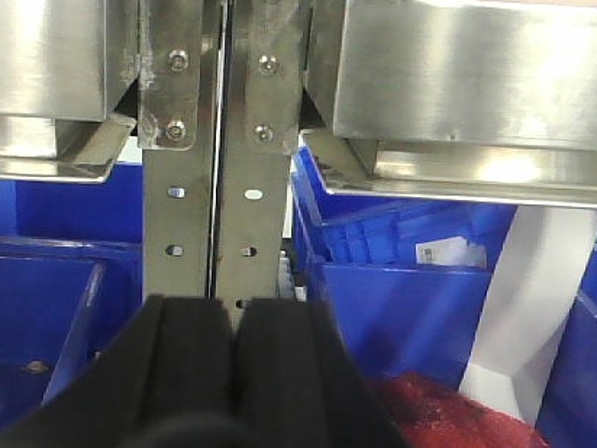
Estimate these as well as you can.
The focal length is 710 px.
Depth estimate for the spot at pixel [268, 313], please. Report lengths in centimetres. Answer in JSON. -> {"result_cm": 10.8}
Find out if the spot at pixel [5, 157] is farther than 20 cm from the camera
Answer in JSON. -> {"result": true}
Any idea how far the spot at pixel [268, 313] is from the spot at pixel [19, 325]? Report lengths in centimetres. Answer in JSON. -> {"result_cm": 94.7}
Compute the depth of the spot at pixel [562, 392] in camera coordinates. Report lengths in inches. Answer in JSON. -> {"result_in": 38.2}
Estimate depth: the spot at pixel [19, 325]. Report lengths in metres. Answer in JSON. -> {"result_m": 0.965}
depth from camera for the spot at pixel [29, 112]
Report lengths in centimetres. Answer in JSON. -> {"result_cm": 32.3}
